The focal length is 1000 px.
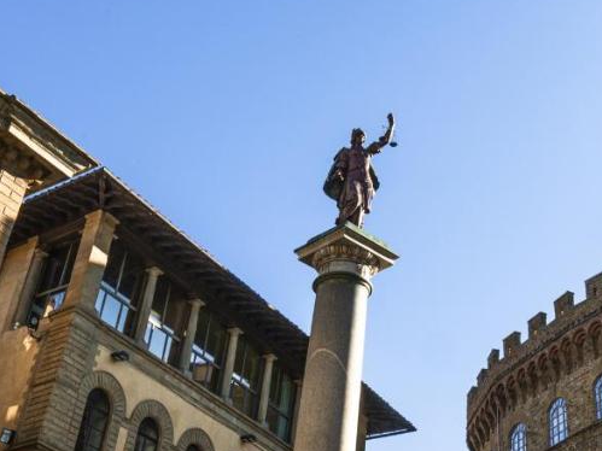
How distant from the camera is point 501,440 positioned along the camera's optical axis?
41.7 meters

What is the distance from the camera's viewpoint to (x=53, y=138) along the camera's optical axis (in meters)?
20.3

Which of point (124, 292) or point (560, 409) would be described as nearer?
point (124, 292)

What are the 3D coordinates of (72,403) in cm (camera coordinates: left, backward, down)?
(421, -1988, 332)

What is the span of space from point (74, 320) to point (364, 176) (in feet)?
29.6

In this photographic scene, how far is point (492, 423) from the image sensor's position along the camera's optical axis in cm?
4333

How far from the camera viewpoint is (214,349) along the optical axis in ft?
79.8

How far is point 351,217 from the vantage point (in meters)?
13.0

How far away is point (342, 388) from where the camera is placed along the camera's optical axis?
11137 millimetres

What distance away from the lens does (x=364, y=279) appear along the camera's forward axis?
12119 mm

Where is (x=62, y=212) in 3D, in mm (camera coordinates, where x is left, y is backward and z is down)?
(5063, -22550, -305)

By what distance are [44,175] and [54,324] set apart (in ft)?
9.67

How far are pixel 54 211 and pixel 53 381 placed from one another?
434 cm

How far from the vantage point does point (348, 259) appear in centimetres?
1206

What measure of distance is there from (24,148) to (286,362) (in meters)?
9.76

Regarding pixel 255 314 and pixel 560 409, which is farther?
pixel 560 409

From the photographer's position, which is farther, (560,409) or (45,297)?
(560,409)

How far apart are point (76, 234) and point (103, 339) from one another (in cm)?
254

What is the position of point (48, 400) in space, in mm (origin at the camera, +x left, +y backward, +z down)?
(4544, -19447, 3196)

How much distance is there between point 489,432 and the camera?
43806 millimetres

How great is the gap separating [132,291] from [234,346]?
3360 mm
